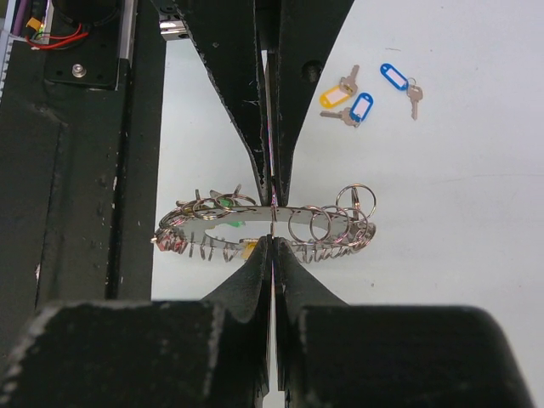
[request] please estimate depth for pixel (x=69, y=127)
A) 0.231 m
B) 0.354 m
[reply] B) 0.354 m
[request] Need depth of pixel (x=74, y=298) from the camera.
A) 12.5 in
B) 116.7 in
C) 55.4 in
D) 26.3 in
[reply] A) 12.5 in
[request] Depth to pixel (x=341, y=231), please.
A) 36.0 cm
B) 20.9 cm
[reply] B) 20.9 cm
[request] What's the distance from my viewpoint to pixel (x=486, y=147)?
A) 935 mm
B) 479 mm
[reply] B) 479 mm
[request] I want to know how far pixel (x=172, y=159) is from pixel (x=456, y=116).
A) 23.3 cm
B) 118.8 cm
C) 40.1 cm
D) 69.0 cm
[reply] C) 40.1 cm
